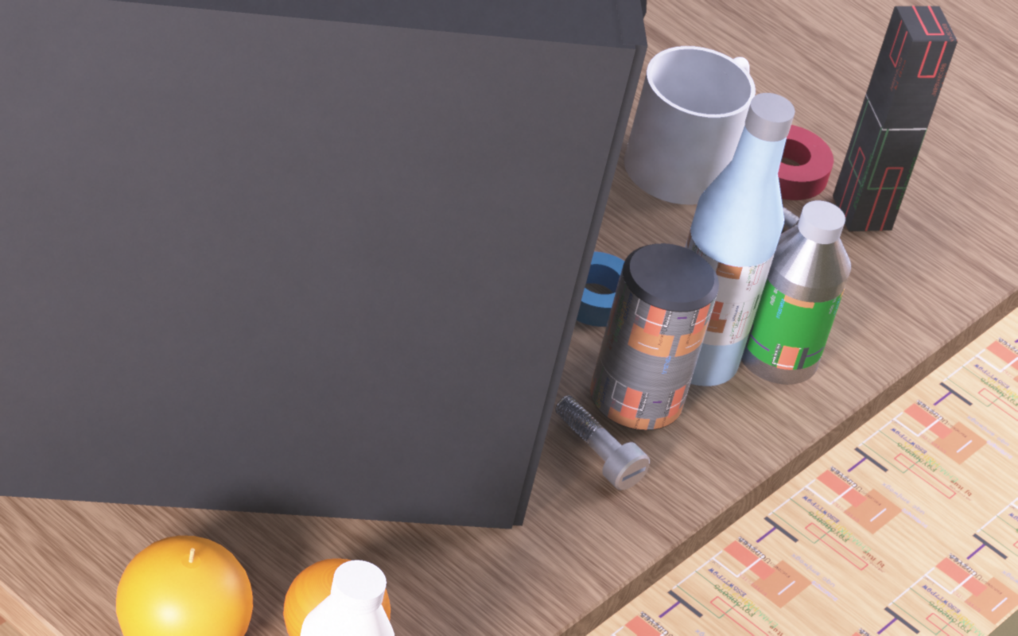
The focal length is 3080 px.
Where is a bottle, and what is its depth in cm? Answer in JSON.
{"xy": [799, 298], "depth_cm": 212.5}
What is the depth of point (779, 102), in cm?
203.6
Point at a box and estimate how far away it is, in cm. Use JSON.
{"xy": [894, 117], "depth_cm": 224.0}
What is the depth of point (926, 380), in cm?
325.0
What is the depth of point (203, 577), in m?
1.855
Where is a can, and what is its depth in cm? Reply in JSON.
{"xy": [654, 336], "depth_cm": 205.6}
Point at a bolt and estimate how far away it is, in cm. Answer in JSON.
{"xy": [615, 455], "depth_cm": 206.1}
